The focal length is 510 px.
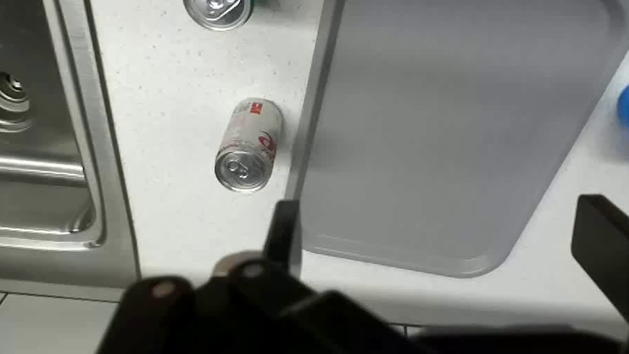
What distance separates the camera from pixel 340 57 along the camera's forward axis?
52.7 centimetres

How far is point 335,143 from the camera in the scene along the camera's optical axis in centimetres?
59.4

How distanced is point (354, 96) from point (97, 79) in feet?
0.926

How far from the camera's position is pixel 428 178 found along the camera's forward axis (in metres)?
0.614

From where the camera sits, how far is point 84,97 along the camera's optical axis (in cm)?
58.2

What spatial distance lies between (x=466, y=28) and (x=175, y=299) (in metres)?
0.467

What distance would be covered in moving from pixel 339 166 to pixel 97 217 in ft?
1.102

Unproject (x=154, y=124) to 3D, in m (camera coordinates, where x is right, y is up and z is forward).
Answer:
(-0.185, 0.061, 0.600)

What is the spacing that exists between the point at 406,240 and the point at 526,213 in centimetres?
15.6

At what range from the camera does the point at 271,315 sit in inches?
3.88

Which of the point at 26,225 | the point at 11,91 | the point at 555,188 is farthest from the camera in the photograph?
the point at 11,91

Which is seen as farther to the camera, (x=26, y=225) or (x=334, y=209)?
(x=26, y=225)

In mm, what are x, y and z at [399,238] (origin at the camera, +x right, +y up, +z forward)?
(113, -82, 675)

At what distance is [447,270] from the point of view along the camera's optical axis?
69.2 centimetres

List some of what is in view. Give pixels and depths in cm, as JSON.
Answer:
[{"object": "silver can", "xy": [249, 146], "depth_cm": 49.1}]

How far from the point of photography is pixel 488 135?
22.48 inches

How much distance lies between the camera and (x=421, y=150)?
59.0cm
